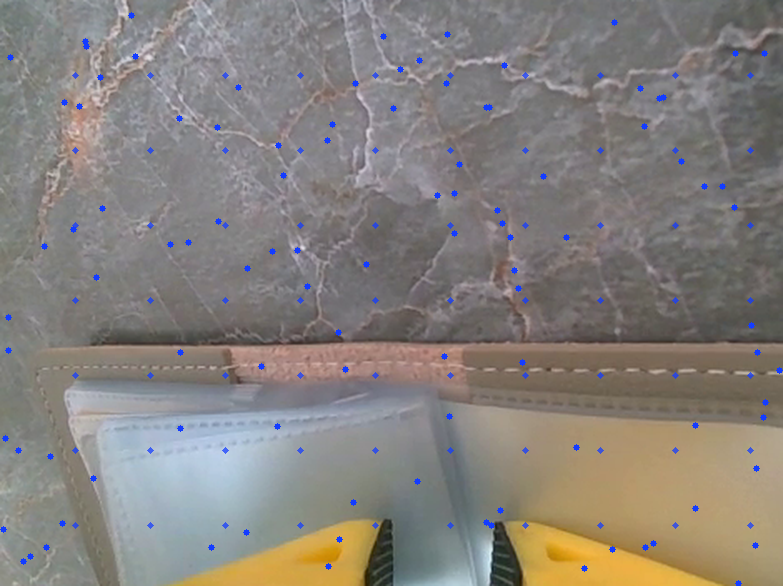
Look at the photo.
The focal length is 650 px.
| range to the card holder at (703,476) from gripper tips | 3.8 centimeters |
